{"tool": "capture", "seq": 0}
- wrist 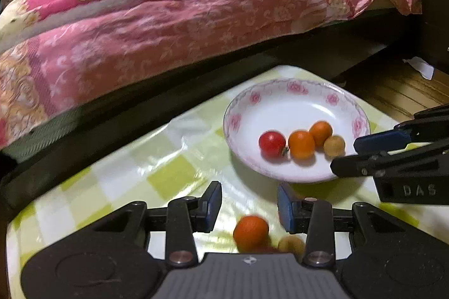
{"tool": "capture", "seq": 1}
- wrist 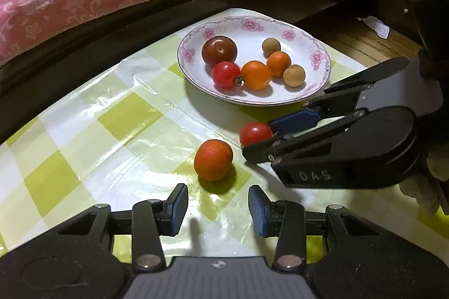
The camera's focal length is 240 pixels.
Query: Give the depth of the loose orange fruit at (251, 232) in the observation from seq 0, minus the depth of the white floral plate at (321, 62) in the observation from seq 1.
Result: -74 millimeters
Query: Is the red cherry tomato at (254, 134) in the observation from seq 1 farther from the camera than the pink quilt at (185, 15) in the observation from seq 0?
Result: No
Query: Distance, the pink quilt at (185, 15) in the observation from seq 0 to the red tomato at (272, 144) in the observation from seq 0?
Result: Approximately 212 millimeters
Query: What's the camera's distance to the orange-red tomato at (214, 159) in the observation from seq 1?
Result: Approximately 185 millimeters
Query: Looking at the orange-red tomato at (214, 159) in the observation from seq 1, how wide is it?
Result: Approximately 29 millimeters
